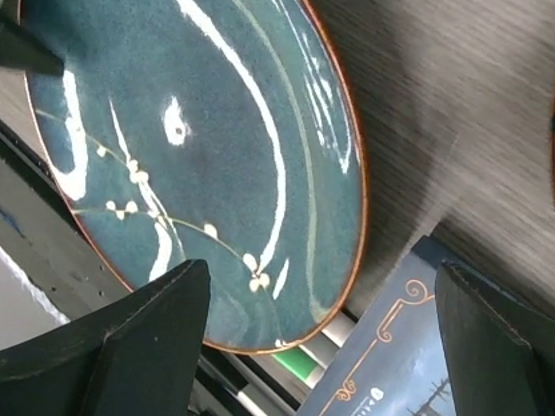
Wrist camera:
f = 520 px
Given 3in, is the spot at (552,243) nearer the camera than that?
(1) Yes (2) No
(2)
How far is the spot at (158,124) from me, looking through this camera?
(1) 10.6in (2) 3.5in (3) 18.4in (4) 6.1in
(1)
The spot at (359,4) farther than the spot at (524,330) by?
(1) 3.8in (2) 1.7in
(1)
